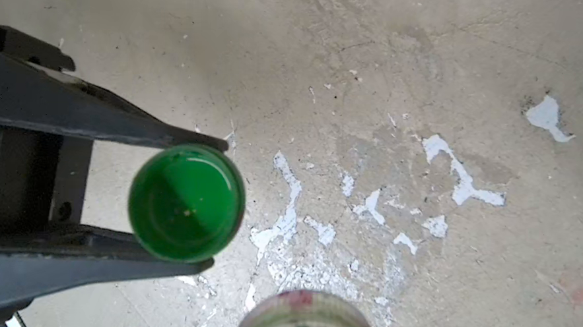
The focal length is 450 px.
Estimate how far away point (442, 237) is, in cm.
29.5
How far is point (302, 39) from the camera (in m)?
0.324
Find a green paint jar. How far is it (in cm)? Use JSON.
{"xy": [189, 184], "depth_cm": 12.6}
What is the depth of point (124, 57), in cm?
34.5
